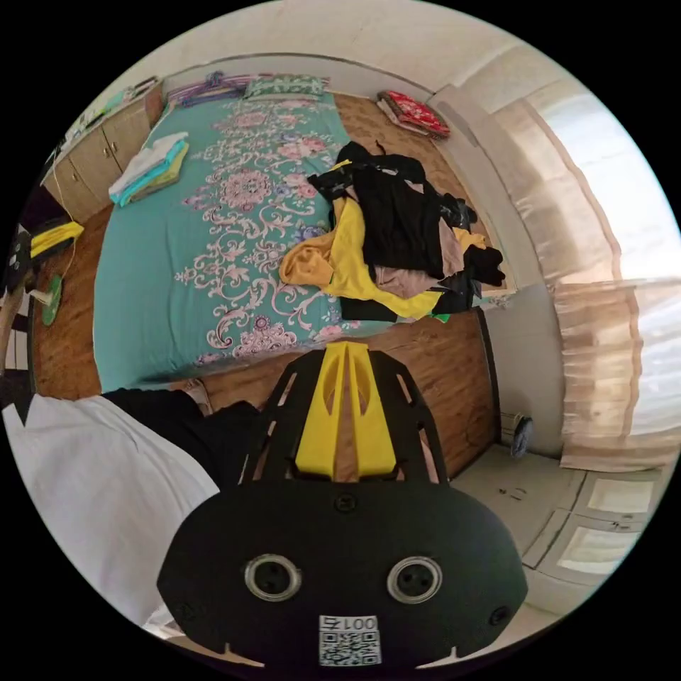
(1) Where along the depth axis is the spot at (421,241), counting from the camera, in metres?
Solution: That's 0.823 metres.
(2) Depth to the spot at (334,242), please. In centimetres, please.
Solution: The depth is 72.1 centimetres.
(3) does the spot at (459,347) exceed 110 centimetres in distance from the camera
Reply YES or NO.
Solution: YES
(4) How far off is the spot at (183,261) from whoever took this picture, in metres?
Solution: 0.571 metres, roughly.
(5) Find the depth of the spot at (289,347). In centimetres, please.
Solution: The spot at (289,347) sits about 67.7 centimetres away.
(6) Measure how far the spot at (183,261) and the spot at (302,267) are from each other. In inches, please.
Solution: Roughly 18.8 inches.
